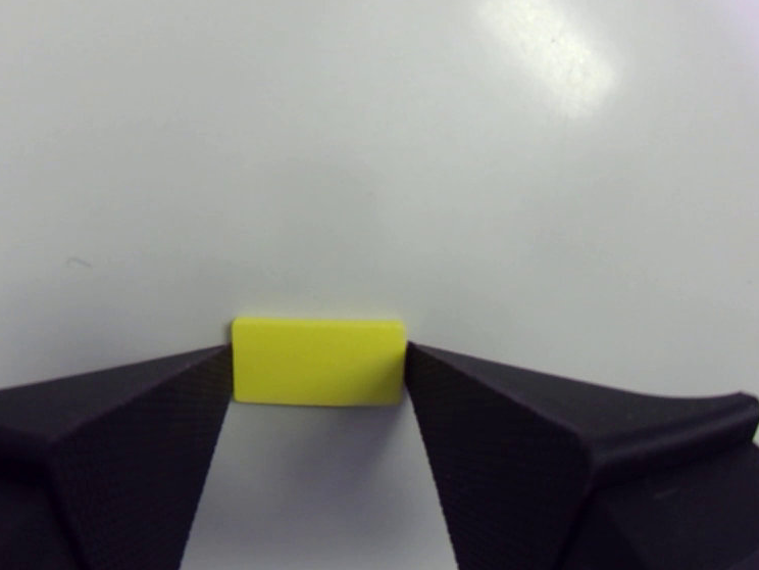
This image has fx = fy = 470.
- What length does the bright yellow domino brick at (308, 363) have?
- About 1.7 inches.
